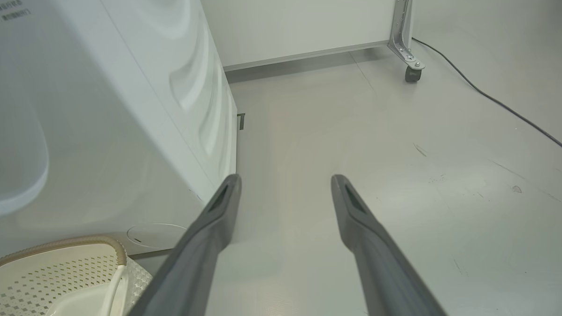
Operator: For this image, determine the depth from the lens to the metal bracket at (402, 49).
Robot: 71 cm
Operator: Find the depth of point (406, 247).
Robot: 38 cm
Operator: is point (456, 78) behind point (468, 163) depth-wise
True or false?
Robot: true
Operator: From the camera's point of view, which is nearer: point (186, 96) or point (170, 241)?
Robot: point (186, 96)
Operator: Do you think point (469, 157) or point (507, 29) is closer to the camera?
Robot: point (469, 157)
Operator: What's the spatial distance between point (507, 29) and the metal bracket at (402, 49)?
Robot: 53 cm
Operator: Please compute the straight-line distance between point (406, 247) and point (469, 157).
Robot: 26 cm
